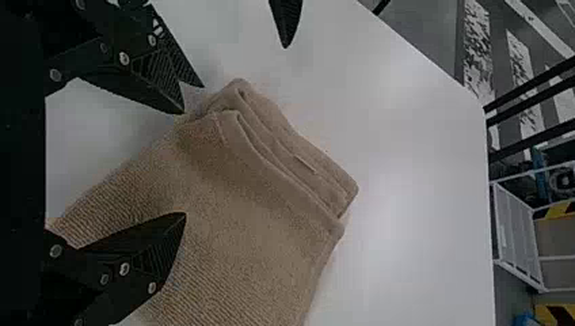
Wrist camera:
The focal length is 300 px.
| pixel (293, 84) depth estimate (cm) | 37.6 |
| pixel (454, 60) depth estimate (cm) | 259.4 |
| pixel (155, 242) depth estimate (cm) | 15.6 |
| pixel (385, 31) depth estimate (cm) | 53.2 |
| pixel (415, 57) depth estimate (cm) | 54.3 |
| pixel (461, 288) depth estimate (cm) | 36.5 |
